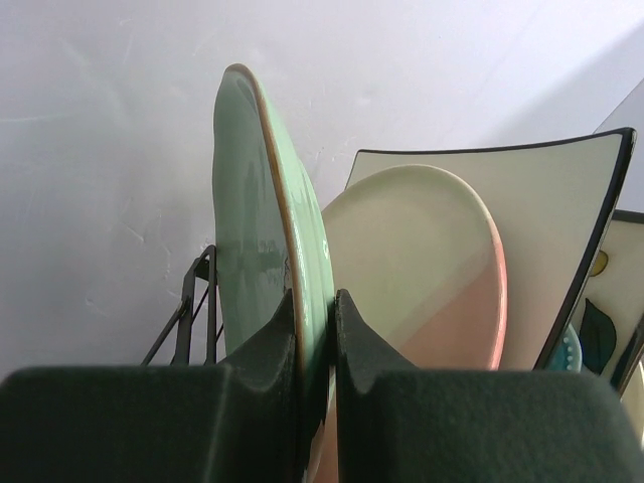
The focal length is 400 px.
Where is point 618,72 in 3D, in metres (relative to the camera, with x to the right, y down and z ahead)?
(0.407, -0.238, 0.538)

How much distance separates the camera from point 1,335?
1.116 ft

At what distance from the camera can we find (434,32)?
0.363m

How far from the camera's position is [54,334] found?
1.197 ft

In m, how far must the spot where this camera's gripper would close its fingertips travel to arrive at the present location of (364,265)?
0.094

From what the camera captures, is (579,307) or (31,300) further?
(31,300)

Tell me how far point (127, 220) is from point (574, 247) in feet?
1.051

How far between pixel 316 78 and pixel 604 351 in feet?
0.925

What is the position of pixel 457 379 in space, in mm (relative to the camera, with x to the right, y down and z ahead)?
(12, 11, 34)

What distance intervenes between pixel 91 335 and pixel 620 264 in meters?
0.433

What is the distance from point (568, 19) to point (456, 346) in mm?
456

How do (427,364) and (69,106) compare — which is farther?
(69,106)

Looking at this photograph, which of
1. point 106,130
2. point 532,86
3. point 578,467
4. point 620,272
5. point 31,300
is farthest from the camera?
point 532,86

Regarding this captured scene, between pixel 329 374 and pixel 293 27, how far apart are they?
10.92 inches

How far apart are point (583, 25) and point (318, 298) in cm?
52.3

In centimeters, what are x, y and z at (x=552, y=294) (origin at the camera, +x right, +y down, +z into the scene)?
(9.3, 1.9, 15.8)

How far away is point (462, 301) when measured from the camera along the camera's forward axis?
0.168m

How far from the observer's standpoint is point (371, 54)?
0.347 meters

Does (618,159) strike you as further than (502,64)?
No

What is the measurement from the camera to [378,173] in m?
0.269

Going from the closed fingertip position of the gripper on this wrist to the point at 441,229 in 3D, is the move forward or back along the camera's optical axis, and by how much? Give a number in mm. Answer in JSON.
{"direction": "forward", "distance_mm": 49}

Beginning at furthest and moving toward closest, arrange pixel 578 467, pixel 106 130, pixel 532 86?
pixel 532 86 → pixel 106 130 → pixel 578 467

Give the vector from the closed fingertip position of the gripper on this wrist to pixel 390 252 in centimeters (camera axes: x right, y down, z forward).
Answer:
(4.0, -1.6, 7.6)

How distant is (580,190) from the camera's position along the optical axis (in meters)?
0.164

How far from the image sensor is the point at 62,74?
255mm

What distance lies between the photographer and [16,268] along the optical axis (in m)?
0.313

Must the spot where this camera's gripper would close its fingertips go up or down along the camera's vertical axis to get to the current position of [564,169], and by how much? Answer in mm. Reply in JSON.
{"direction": "up", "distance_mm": 53}
